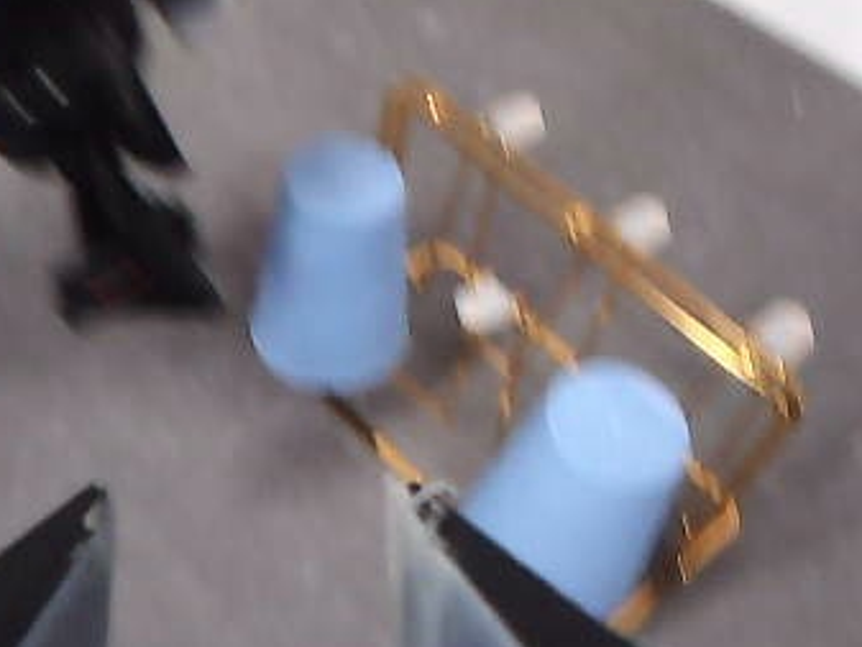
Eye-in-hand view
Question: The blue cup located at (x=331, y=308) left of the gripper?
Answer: no

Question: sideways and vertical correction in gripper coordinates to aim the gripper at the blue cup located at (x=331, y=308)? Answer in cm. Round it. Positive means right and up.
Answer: [3, -13]

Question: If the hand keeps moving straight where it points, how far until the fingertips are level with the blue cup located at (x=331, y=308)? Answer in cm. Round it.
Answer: 39

